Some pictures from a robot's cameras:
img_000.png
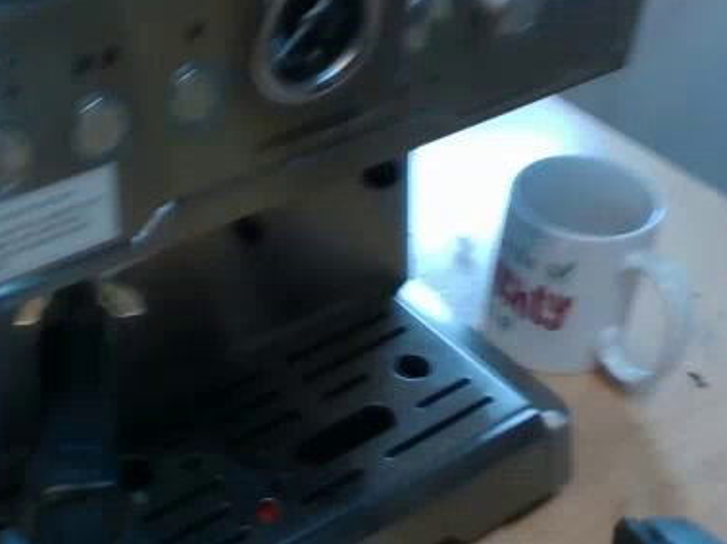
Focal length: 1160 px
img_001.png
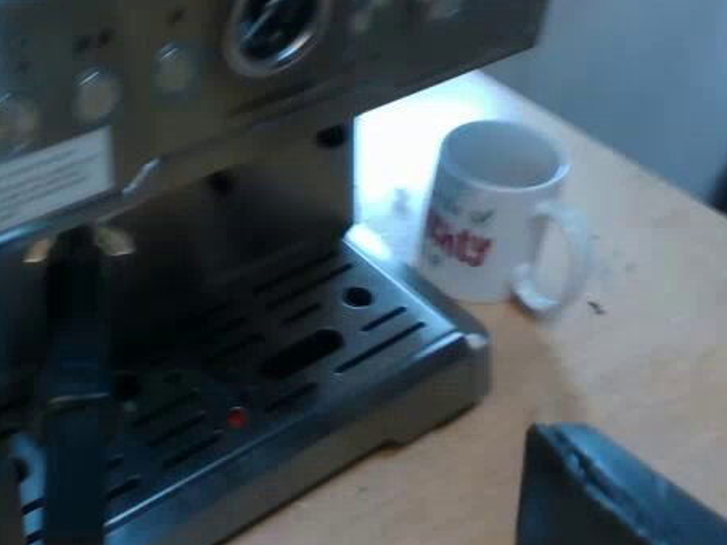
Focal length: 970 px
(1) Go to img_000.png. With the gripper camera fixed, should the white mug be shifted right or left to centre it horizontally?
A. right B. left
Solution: B. left
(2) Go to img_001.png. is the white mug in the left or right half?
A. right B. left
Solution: A. right
